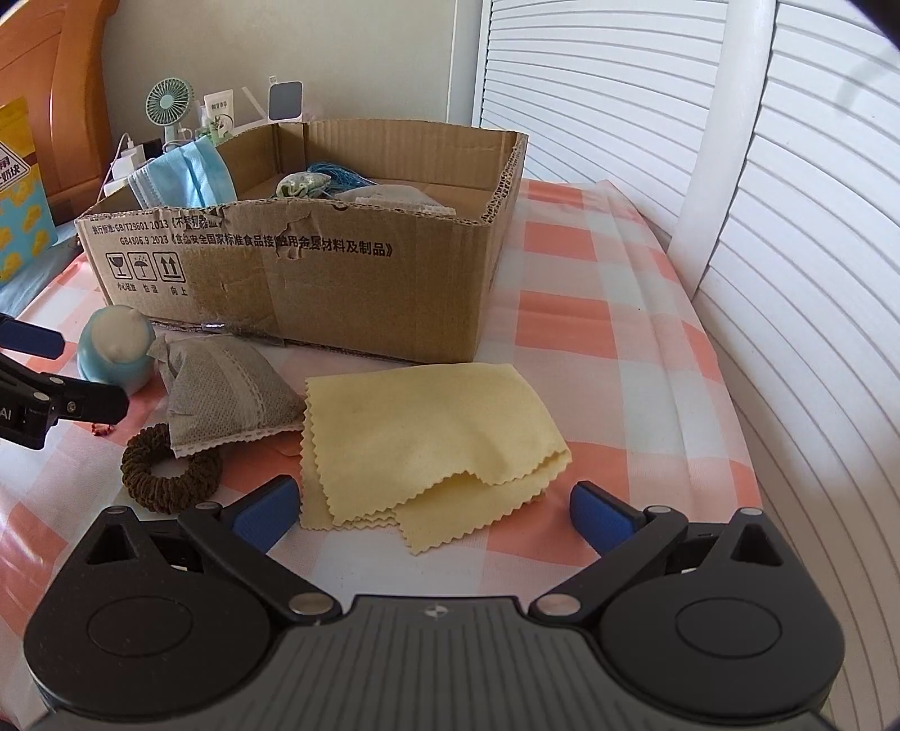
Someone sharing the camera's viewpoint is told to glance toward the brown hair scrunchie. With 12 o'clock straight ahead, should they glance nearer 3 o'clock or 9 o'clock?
9 o'clock
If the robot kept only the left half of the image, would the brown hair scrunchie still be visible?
yes
